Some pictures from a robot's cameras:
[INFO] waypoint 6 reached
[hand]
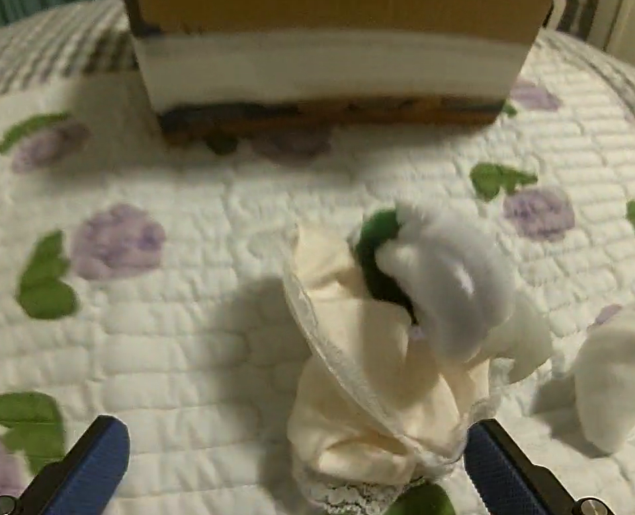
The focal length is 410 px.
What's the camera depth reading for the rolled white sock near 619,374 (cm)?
Around 11.6 cm
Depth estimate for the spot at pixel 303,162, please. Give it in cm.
Around 21.0 cm
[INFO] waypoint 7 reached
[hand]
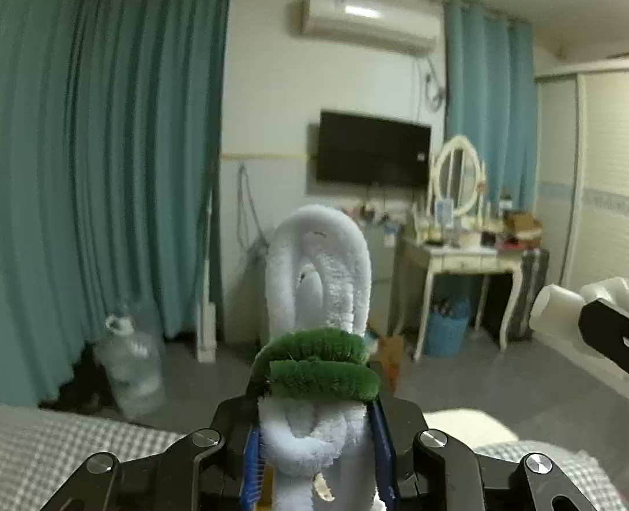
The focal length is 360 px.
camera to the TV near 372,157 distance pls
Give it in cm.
Around 204.7 cm
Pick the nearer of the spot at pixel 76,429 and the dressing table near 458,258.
The spot at pixel 76,429
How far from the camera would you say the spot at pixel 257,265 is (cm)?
Around 202.2 cm
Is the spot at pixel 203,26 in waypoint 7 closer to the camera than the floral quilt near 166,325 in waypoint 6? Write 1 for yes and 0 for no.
0
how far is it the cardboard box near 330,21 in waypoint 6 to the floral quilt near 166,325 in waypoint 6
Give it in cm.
Around 14.8 cm
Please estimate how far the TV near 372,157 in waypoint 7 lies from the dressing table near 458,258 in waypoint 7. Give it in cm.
Around 77.2 cm
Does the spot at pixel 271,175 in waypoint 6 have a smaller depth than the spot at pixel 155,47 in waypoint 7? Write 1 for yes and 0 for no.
1
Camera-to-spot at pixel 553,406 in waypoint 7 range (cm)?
Around 147.9 cm
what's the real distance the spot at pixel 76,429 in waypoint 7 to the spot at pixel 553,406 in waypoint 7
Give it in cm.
Around 205.0 cm
